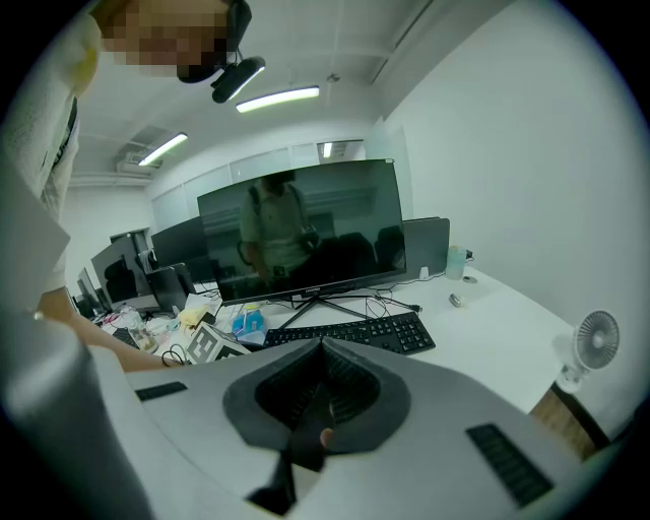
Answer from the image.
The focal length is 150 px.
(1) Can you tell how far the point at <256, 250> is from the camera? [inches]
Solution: It's 16.5in away.
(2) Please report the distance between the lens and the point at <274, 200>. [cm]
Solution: Looks like 39.3cm.
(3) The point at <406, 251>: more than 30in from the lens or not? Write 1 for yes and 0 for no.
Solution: 0
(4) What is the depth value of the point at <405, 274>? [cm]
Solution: Its depth is about 59.1cm.
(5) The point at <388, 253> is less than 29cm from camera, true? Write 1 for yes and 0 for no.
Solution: 0
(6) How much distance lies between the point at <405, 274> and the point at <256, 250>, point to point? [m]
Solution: About 0.568m, straight-line.
